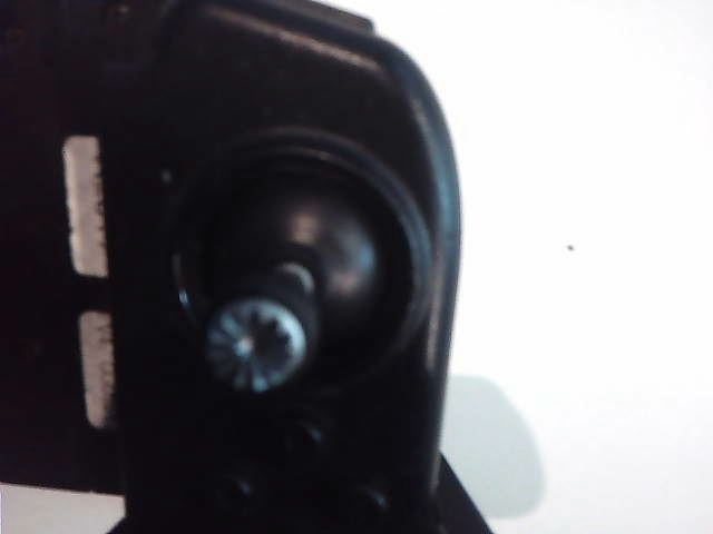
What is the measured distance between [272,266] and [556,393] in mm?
74

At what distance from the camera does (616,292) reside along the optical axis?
0.319ft

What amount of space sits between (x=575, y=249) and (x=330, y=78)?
6.1 centimetres

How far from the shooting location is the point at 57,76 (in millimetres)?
64

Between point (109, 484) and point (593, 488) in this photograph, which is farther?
point (593, 488)

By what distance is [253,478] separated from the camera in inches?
2.57

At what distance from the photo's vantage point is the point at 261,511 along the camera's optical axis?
66 mm

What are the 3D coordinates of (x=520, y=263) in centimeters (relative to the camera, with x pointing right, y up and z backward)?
(3.0, 0.0, -9.6)

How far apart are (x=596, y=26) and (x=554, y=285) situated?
0.045m

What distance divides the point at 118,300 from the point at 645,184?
0.086m

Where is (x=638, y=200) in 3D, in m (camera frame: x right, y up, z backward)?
(0.049, 0.011, -0.090)

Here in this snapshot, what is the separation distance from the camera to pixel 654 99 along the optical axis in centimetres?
8.5

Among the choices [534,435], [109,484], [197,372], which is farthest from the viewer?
[534,435]

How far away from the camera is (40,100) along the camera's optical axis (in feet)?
0.216

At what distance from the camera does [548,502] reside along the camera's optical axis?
4.47 inches

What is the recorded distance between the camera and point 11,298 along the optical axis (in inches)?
2.96

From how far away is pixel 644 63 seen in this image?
3.27 inches

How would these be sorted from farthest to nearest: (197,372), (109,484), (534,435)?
(534,435)
(109,484)
(197,372)

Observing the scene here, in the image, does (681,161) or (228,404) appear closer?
(228,404)

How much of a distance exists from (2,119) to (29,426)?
0.047 metres

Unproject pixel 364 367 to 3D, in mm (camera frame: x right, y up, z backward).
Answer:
(0, -12, -60)
